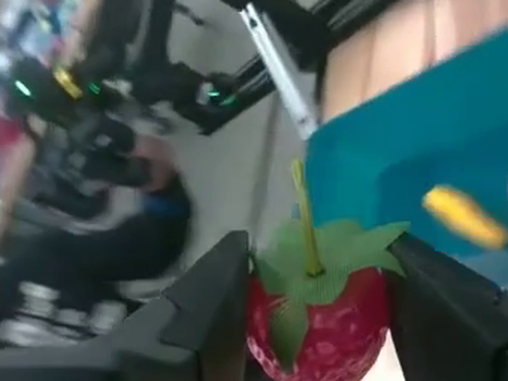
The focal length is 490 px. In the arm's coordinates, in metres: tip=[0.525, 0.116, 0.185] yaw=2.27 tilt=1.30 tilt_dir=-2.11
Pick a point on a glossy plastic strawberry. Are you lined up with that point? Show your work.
Glossy plastic strawberry: pixel (316, 318)
Where the gripper would land if it went straight down: (315, 246)
Gap right in the image ≈ 0.004 m
Gap up in the image ≈ -0.022 m
Image right, in the arm's axes = (cos(yaw), sin(yaw)) = (cos(2.27), sin(2.27)) = (-0.644, 0.765)
Image up, in the arm's axes = (-sin(yaw), cos(yaw)) = (-0.765, -0.644)
Move = gap right × image right + gap up × image up = 0.004 × (-0.644, 0.765) + (-0.022) × (-0.765, -0.644) = (0.014, 0.017) m
Goal = tip + move = (0.525, 0.116) + (0.014, 0.017) = (0.539, 0.133) m
Distance to move = √(0.014² + 0.017²) = 0.022 m
Lined up (within 0.02 m)? 0.022 ≥ 0.02, so no
